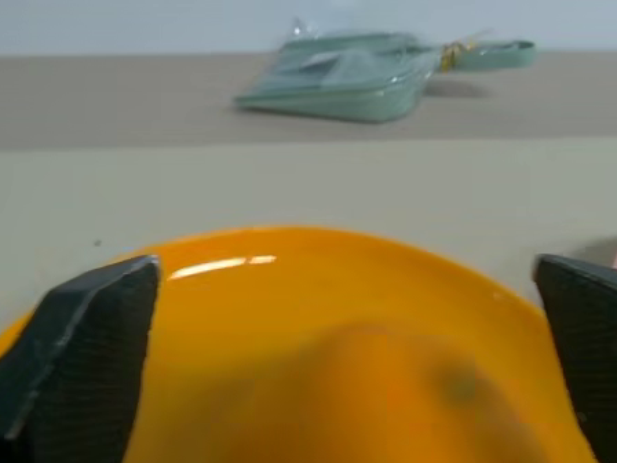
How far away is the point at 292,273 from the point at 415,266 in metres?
0.05

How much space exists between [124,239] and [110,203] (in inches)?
1.48

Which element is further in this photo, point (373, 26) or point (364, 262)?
point (373, 26)

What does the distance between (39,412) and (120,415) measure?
0.076 feet

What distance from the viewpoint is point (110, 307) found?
7.8 centimetres

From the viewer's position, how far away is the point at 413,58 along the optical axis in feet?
1.38

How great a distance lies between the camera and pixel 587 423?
85mm

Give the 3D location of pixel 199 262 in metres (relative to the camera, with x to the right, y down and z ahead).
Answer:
(-0.043, 0.012, 0.215)

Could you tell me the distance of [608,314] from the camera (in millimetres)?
79

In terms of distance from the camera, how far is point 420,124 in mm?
391

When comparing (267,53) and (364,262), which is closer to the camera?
(364,262)

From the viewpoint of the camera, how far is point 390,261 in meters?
0.22

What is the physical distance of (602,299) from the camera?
3.14 inches

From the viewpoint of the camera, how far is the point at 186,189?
0.990 ft

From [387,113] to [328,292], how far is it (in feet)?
0.70

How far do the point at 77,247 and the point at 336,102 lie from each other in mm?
217

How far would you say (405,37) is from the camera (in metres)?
0.47

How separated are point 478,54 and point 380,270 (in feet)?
0.80

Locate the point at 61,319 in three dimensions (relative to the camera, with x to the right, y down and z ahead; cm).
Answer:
(-3.1, 1.1, 6.9)

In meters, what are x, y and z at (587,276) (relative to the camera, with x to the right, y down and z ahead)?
(0.043, 0.007, 0.085)
